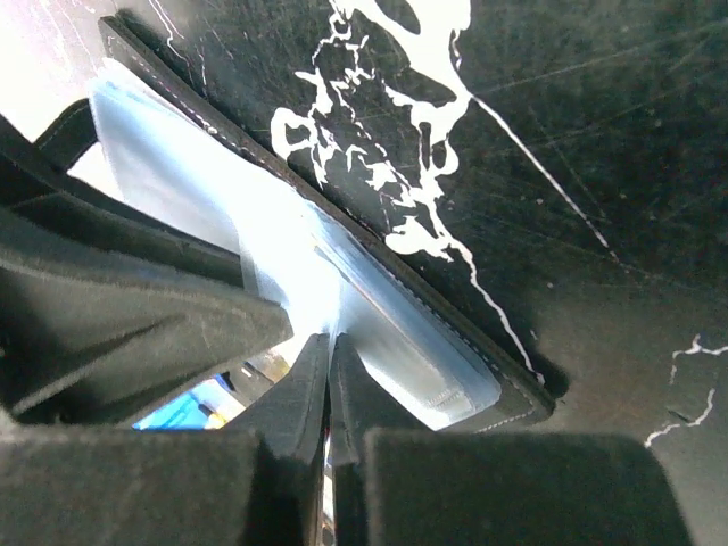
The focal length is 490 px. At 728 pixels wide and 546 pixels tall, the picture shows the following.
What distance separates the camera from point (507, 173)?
83 mm

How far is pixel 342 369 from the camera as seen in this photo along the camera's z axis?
10.8 cm

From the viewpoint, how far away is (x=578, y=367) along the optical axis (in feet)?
0.343

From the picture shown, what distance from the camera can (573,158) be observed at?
74 millimetres

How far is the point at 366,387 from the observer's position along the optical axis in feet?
0.323

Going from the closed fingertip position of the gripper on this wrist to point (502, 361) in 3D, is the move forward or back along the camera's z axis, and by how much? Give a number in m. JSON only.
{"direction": "back", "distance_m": 0.030}

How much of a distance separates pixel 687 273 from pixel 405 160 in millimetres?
50

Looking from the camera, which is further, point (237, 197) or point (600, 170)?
point (237, 197)

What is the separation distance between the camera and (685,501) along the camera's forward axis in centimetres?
11.1

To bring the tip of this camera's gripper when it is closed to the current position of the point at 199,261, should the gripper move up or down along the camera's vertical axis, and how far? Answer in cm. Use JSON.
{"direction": "up", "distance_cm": 2.3}

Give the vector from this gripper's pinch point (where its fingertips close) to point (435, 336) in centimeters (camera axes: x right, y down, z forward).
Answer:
(3.5, -0.2, -1.6)

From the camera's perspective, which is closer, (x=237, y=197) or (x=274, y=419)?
(x=274, y=419)

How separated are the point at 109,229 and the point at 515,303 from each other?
11.4cm

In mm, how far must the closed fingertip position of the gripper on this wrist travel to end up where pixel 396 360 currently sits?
29

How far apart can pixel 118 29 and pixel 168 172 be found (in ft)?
0.148

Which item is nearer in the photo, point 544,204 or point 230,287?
point 544,204

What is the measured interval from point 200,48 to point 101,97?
0.249ft

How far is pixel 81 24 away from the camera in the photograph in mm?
153

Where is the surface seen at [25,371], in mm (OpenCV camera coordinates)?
(-92, 27, 127)

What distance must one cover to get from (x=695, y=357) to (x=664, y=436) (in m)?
0.026

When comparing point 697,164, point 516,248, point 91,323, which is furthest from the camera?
point 91,323

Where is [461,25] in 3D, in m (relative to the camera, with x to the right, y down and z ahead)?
(0.014, -0.035, 0.071)

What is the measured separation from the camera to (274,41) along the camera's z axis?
0.099m

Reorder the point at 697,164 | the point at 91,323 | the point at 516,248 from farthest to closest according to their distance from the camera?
1. the point at 91,323
2. the point at 516,248
3. the point at 697,164

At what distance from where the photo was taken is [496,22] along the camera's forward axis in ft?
0.221

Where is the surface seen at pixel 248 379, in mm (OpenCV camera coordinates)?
(-96, 88, 403)

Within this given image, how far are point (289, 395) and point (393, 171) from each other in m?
0.049
